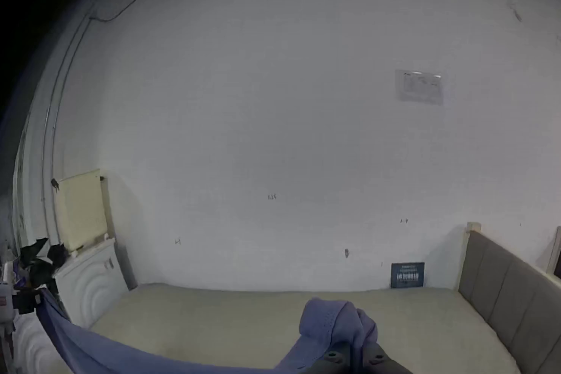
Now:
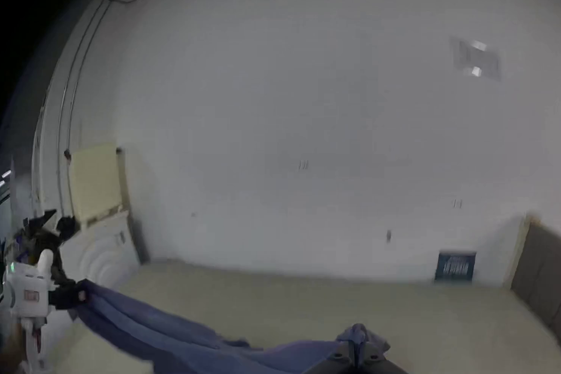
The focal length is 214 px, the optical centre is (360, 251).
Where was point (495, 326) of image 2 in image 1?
[440, 321]
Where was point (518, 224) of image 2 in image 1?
[462, 233]
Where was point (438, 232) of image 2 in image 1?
[388, 247]
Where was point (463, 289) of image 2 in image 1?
[415, 294]
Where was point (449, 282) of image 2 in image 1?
[403, 289]
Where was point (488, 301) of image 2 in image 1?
[435, 301]
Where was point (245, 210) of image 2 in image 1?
[225, 236]
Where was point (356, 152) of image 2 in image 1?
[316, 185]
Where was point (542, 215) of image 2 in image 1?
[482, 223]
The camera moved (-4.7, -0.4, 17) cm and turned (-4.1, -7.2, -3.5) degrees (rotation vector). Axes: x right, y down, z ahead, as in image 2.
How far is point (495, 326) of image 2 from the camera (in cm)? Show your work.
Match in image 1: (440, 321)
Lens distortion: too large to triangulate
Depth by eye ≈ 58.5 cm
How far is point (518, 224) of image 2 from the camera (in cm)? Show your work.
Match in image 1: (462, 233)
Lens distortion: too large to triangulate
Depth by eye ≈ 75.1 cm
